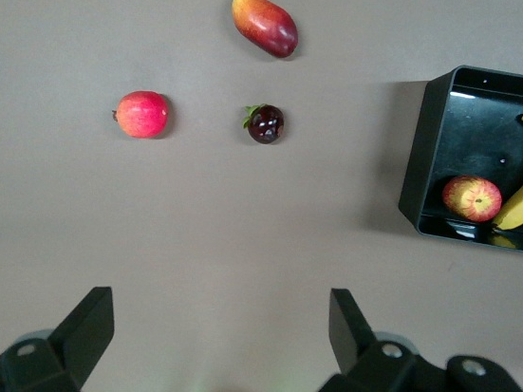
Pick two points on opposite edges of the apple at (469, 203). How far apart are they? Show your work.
Real span ≈ 6.7 cm
Edge pixels: (466, 219), (477, 176)
Apparent span = √((477 - 466)² + (219 - 176)²) = 44 px
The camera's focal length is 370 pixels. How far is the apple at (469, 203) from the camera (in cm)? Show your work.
Distance = focal length · real span / apparent span = 370 · 6.7 / 44 = 56.3 cm
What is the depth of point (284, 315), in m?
0.665
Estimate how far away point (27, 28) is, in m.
0.617
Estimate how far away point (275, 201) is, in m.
0.635
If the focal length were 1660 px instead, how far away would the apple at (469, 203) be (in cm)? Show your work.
Distance = focal length · real span / apparent span = 1660 · 6.7 / 44 = 252.8 cm
